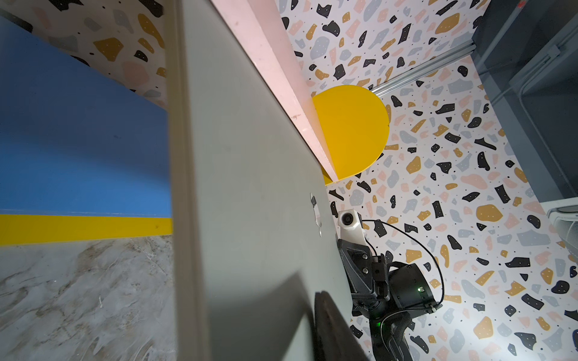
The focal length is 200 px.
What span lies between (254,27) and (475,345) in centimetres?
89.7

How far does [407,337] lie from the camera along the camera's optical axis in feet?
2.11

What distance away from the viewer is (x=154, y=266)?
0.42m

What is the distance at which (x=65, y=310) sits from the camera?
0.947ft

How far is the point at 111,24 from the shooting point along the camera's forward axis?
362 mm

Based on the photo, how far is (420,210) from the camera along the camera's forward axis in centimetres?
67.6

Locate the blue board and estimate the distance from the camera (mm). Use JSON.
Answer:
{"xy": [78, 149], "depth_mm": 237}

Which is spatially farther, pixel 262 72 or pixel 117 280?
pixel 117 280

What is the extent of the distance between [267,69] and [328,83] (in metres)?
0.61

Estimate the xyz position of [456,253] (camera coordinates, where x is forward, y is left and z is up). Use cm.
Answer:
(62.8, -52.8, -19.4)

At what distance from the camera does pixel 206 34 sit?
6.4 cm

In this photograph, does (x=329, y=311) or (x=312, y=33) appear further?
(x=312, y=33)

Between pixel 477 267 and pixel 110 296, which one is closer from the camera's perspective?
pixel 110 296

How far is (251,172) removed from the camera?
68 millimetres

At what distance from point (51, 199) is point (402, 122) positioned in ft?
2.83

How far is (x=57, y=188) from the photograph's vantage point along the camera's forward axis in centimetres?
21.1

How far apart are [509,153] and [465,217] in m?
0.22

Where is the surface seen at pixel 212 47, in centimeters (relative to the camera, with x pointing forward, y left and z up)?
(6.5, 2.3, 4.2)
